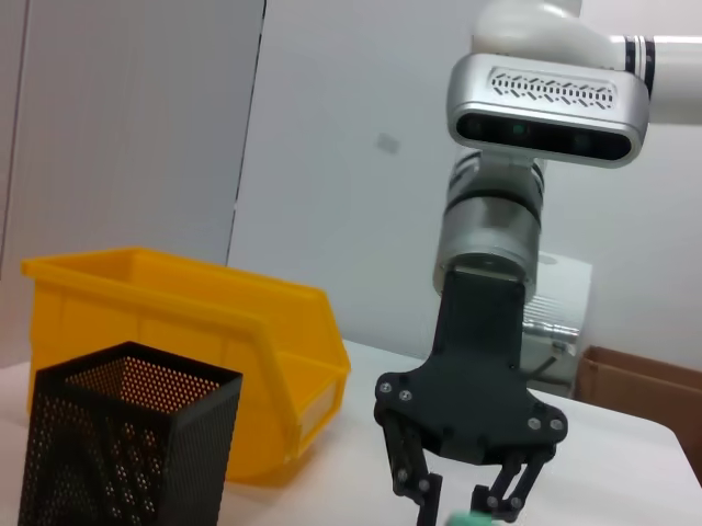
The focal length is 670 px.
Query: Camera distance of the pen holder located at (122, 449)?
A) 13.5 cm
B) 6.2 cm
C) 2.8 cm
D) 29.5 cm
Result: D) 29.5 cm
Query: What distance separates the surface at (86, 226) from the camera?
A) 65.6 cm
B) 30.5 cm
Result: A) 65.6 cm
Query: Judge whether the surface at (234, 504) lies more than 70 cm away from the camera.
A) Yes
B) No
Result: B) No
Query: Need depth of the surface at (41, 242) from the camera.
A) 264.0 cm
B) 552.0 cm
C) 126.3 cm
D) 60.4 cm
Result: D) 60.4 cm
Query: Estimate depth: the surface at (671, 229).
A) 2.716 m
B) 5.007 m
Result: A) 2.716 m
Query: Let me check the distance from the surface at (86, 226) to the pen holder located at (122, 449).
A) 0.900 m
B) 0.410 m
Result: B) 0.410 m
